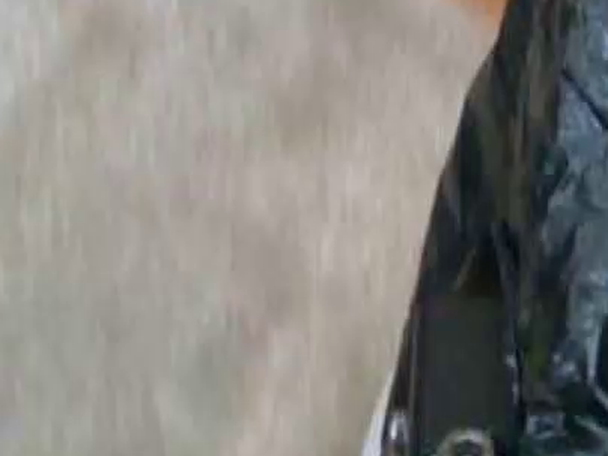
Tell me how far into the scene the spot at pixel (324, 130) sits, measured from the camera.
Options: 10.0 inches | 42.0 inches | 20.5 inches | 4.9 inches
20.5 inches
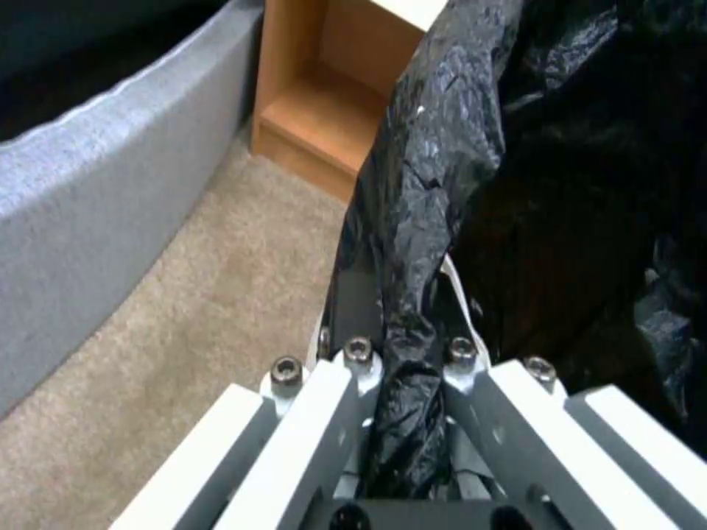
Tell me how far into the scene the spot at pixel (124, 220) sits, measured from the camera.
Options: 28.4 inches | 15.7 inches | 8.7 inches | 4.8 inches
15.7 inches
